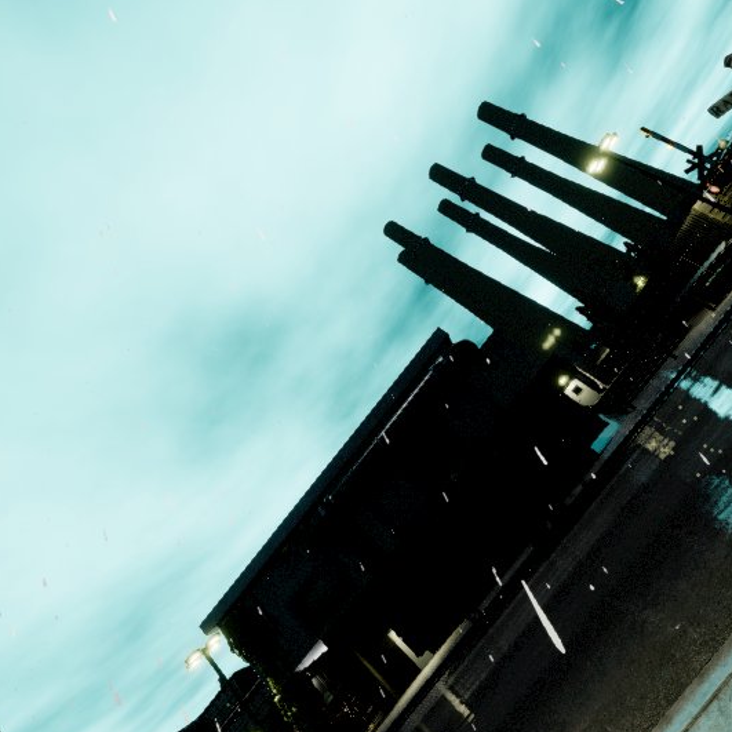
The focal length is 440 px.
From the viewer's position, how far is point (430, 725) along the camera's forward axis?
39.8 ft

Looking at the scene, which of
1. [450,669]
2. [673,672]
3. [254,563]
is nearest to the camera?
[673,672]

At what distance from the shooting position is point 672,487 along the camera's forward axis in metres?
8.45

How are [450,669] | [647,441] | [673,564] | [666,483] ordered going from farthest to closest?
[450,669] → [647,441] → [666,483] → [673,564]

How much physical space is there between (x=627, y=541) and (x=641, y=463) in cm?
501

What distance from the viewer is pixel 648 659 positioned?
4.70 meters

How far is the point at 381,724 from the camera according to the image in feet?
67.7

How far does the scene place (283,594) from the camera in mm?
24944

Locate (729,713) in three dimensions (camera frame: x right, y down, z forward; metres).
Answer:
(2.52, 2.40, 2.79)

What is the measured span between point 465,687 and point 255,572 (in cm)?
1594

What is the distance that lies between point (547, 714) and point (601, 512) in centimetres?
799

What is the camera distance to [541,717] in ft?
19.9

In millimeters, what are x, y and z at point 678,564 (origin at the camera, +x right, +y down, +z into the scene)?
(4340, 2764, 5755)

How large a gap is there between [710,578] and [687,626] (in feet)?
2.24

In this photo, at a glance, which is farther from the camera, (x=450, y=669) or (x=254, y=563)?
(x=254, y=563)

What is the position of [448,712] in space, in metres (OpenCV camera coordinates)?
(2.29, 9.53, 11.41)

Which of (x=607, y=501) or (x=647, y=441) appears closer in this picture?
(x=607, y=501)

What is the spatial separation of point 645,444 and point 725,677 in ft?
42.3

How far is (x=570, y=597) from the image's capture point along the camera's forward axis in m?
9.15

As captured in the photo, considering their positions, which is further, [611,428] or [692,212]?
[692,212]

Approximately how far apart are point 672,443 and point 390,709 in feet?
64.1

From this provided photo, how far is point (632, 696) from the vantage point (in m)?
4.46

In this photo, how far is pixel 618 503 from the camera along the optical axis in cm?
1148
